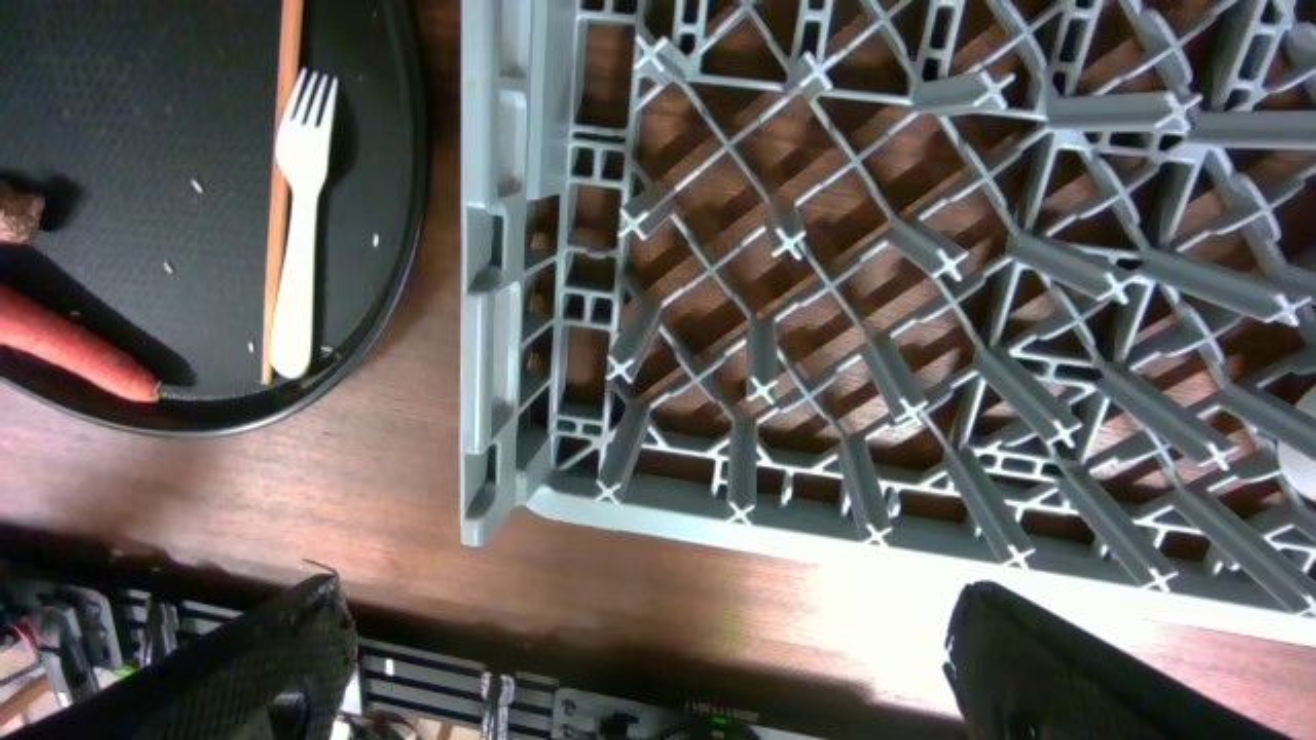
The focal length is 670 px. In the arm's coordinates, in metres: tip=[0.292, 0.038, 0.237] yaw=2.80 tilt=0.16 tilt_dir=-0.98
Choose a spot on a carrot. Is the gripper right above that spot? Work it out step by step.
Carrot: at (48, 338)
Going straight down, the gripper lands at: (718, 282)
Offset right in the picture ~ -0.373 m
Offset up in the picture ~ -0.041 m
Picture right, in the arm's axes = (cos(yaw), sin(yaw)) = (cos(2.80), sin(2.80)) = (-0.942, 0.335)
Picture up, in the arm's axes = (-sin(yaw), cos(yaw)) = (-0.335, -0.942)
Move = offset right * picture right + offset up * picture up = -0.373 * (-0.942, 0.335) + (-0.041) * (-0.335, -0.942) = (0.365, -0.086) m
Goal = tip + move = (0.292, 0.038) + (0.365, -0.086) = (0.657, -0.048) m
Length of the move = sqrt(0.365**2 + (-0.086)**2) = 0.375 m
Lined up (within 0.02 m)? 0.375 >= 0.02, so no
